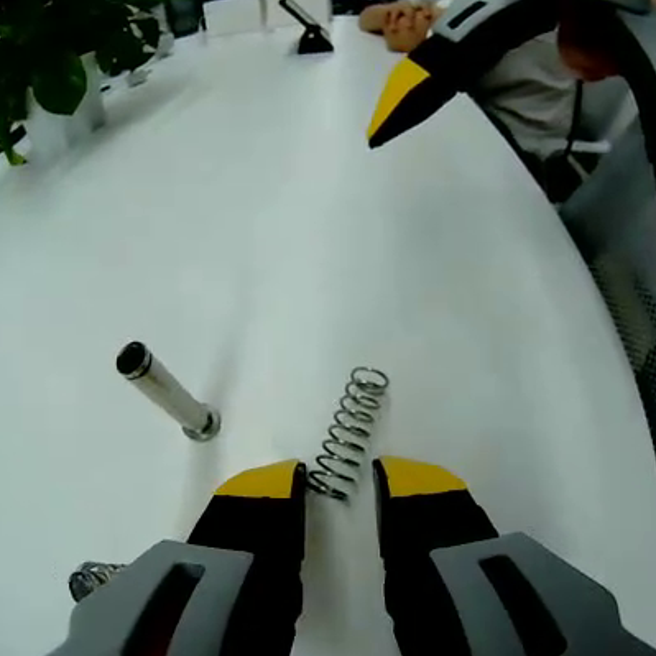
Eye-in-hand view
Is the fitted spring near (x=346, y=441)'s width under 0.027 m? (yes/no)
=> Yes.
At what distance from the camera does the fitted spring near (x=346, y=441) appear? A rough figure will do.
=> 13 cm.
